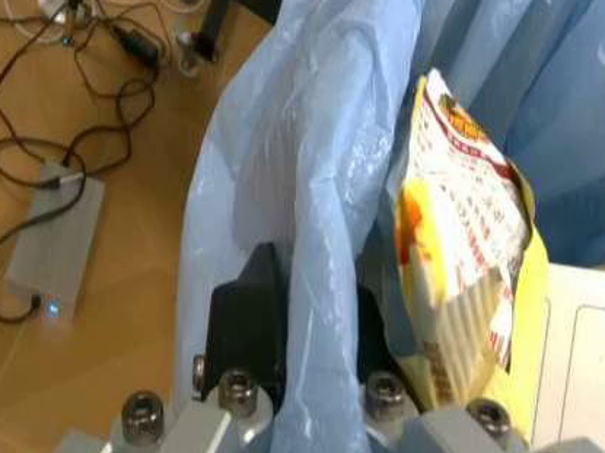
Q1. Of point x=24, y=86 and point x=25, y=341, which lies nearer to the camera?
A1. Point x=25, y=341.

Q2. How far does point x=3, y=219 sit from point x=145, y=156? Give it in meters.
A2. Roughly 0.367 m.

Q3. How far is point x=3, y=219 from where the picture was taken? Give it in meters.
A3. Roughly 0.923 m.

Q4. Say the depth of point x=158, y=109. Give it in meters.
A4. Roughly 1.294 m.

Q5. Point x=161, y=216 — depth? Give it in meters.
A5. Roughly 1.125 m.

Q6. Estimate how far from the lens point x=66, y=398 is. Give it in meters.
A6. Roughly 0.818 m.

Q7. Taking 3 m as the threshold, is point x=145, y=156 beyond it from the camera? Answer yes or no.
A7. No.

